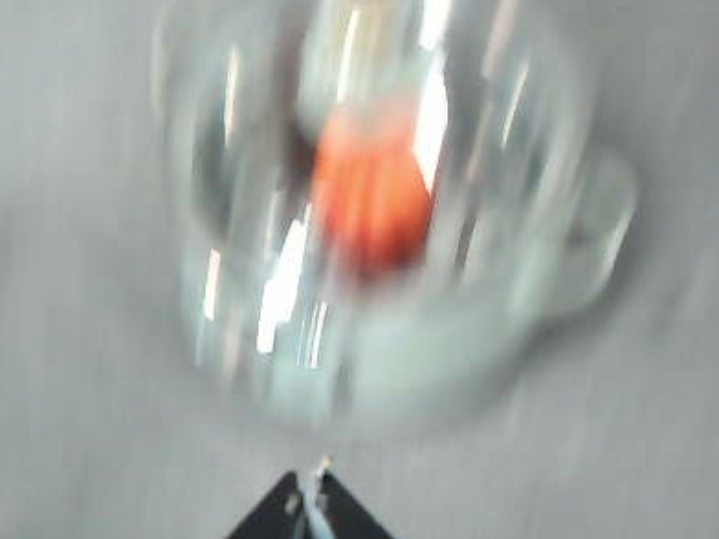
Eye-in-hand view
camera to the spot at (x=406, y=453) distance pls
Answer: Approx. 51.7 centimetres
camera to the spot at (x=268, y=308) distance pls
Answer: Approx. 43.4 centimetres
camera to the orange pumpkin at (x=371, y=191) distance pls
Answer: Approx. 50.3 centimetres
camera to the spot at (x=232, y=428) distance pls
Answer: Approx. 53.1 centimetres
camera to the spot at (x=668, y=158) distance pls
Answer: Approx. 65.0 centimetres
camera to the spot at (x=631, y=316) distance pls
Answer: Approx. 56.9 centimetres
